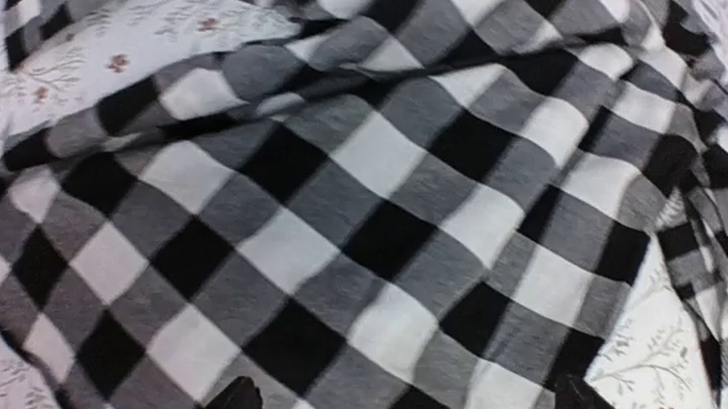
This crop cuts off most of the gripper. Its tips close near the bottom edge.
Q1. Distance from the jaw tips to the cloth at pixel (385,213) along the approach axis, in cm? Number only.
A1. 15.4

Q2. The gripper must shift which way to line up with the cloth at pixel (385,213), left or right?
A2. left

